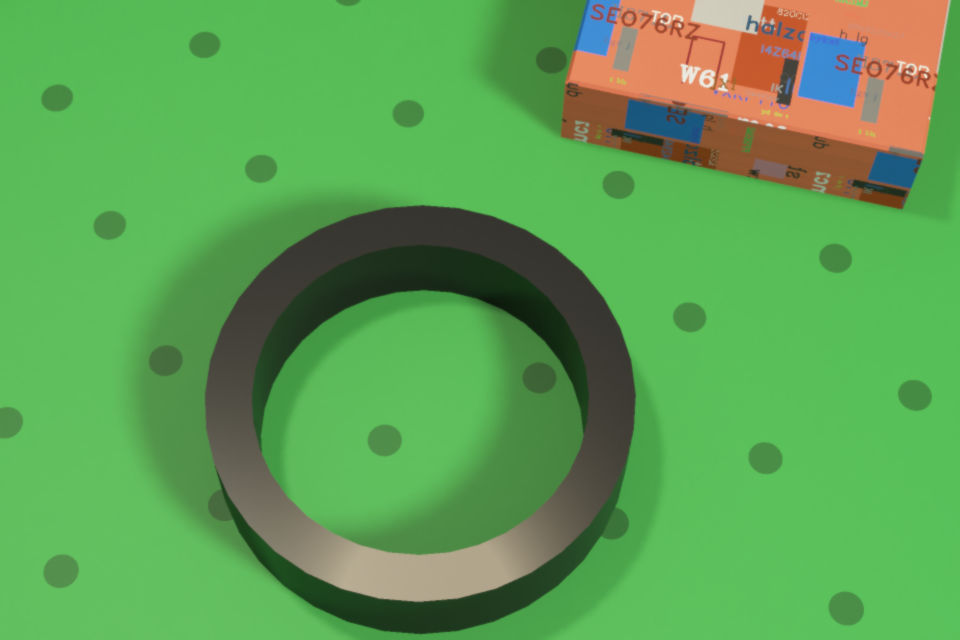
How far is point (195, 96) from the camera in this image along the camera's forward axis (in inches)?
20.71

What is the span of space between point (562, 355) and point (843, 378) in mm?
68

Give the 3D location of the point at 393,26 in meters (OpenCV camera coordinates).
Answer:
(-0.022, -0.076, 0.536)

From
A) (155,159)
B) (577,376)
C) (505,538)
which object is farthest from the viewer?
(155,159)

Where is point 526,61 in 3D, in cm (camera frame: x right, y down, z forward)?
(1.2, -6.7, 53.1)

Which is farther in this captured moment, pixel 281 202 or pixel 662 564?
pixel 281 202

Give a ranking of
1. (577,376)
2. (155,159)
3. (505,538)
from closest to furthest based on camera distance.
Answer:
1. (505,538)
2. (577,376)
3. (155,159)

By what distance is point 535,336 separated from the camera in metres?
0.498

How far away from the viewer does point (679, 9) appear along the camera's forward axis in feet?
1.661

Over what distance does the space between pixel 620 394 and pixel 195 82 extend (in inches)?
5.69

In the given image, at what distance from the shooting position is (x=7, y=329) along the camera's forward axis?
497mm

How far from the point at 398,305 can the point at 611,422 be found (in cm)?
6.8

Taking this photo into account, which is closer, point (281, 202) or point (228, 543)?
point (228, 543)

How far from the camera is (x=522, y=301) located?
489mm

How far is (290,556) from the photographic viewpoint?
0.448 meters

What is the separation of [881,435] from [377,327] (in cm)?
12.3

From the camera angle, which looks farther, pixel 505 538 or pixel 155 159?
pixel 155 159

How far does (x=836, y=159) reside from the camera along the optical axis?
499 millimetres

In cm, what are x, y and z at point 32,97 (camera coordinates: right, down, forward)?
(-11.4, -5.7, 52.6)

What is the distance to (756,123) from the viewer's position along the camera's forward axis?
0.493 meters

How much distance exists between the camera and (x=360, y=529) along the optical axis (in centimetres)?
47.6

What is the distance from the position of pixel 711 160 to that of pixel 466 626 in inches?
5.27

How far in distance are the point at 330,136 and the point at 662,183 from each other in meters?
0.084
